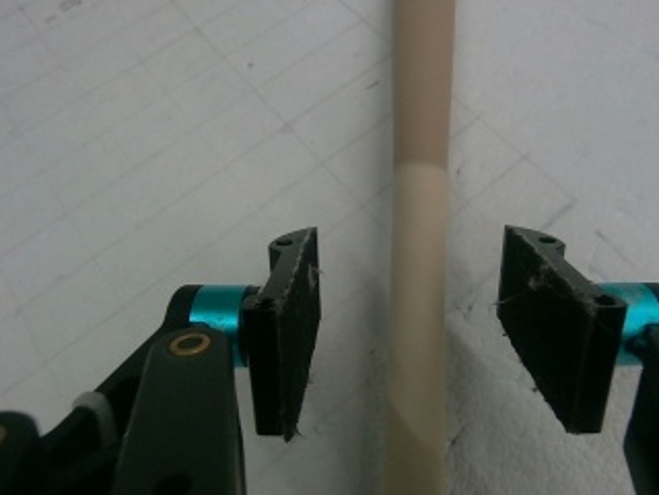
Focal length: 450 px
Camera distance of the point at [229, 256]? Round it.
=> About 13 cm.
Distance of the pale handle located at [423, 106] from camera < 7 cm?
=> No.
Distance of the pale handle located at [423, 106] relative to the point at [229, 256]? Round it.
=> About 7 cm.
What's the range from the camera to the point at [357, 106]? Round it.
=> About 15 cm.
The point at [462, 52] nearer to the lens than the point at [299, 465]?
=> No.
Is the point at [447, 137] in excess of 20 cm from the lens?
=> No.
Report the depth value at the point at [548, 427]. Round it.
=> About 10 cm.
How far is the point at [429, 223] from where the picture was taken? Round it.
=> About 10 cm.
